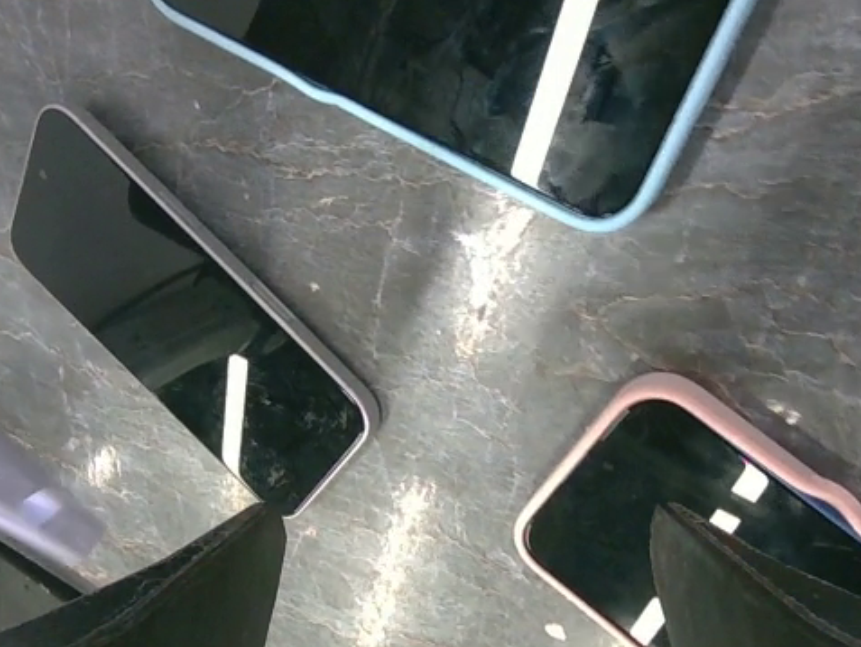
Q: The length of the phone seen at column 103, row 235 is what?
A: 147 mm.
